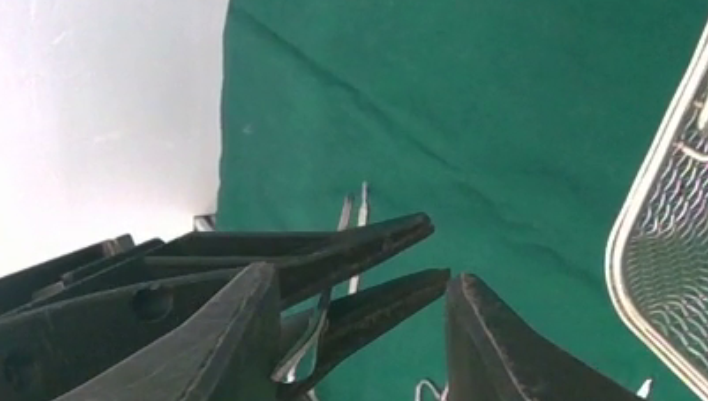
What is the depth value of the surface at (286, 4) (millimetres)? 633
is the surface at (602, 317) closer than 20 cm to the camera no
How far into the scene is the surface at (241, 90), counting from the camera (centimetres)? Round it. 75
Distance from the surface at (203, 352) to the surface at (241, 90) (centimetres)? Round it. 66
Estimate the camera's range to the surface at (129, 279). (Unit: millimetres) 204
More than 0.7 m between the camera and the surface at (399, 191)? no
